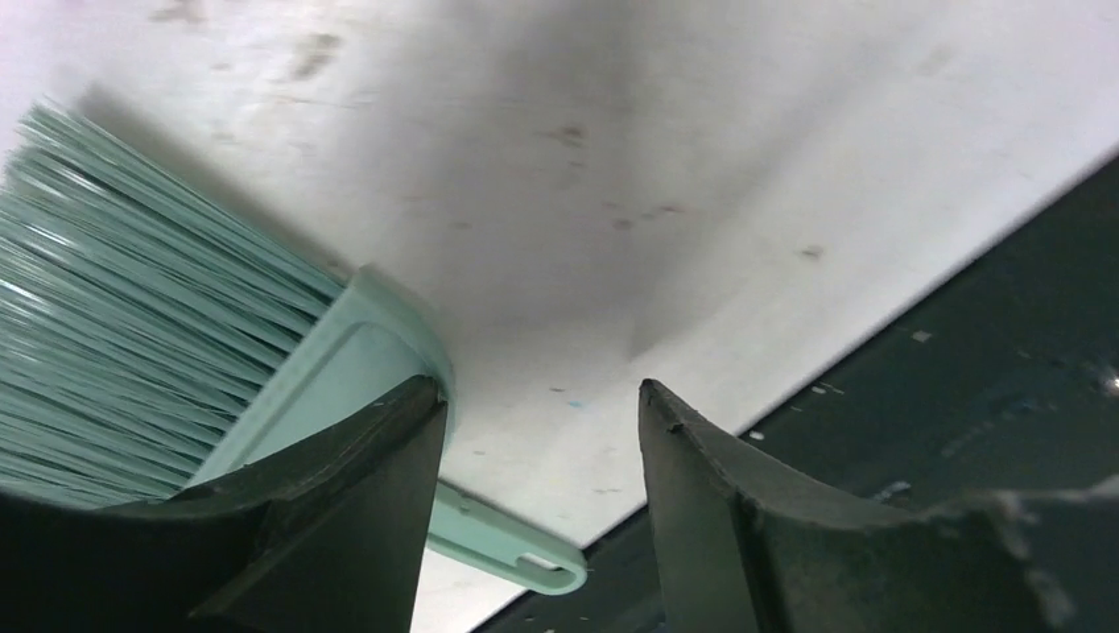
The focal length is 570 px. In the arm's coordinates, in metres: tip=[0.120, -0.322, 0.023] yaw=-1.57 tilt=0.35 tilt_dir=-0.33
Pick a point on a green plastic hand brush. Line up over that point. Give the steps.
Green plastic hand brush: pixel (157, 329)
Spot straight below the gripper: (533, 360)
Offset right in the picture ≈ -0.092 m
Offset up in the picture ≈ 0.020 m
Picture right, in the arm's axes = (cos(yaw), sin(yaw)) = (cos(-1.57), sin(-1.57)) = (0.001, -1.000)
Picture up, in the arm's axes = (-sin(yaw), cos(yaw)) = (1.000, 0.001)
Move = offset right × picture right + offset up × picture up = -0.092 × (0.001, -1.000) + 0.020 × (1.000, 0.001) = (0.020, 0.092) m
Target = tip + move = (0.120, -0.322) + (0.020, 0.092) = (0.140, -0.230) m
Distance to move = √(0.020² + 0.092²) = 0.094 m
Already lined up (within 0.02 m)? 0.094 ≥ 0.02, so no
